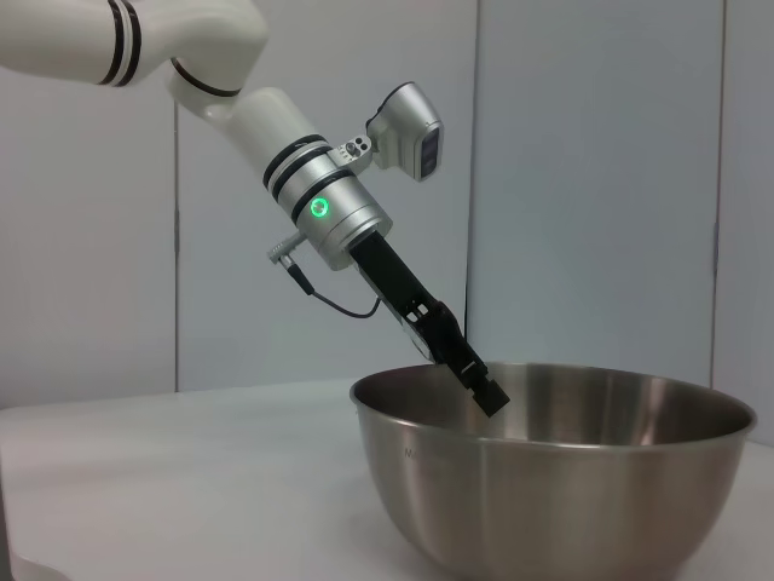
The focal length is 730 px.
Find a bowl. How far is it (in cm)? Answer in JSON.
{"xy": [555, 484], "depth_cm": 31.6}
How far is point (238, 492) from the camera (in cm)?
50.8
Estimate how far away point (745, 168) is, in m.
0.662
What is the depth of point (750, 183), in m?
0.658
